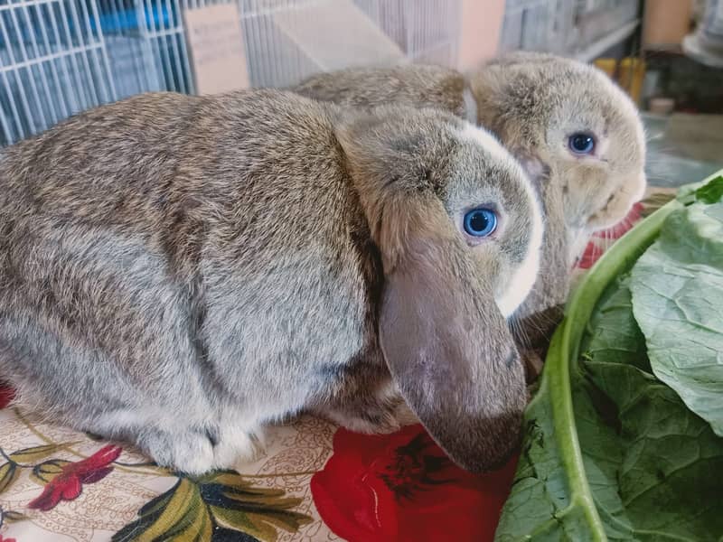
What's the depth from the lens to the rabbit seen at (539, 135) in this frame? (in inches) roughly 18.5 inches
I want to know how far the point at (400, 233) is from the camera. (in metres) roughly 0.376 metres
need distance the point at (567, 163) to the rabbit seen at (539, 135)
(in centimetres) roughly 2.0 centimetres
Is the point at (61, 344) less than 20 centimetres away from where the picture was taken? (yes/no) no
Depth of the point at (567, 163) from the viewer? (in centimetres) roughly 47.9 centimetres
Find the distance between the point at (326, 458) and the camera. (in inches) roughly 16.3 inches
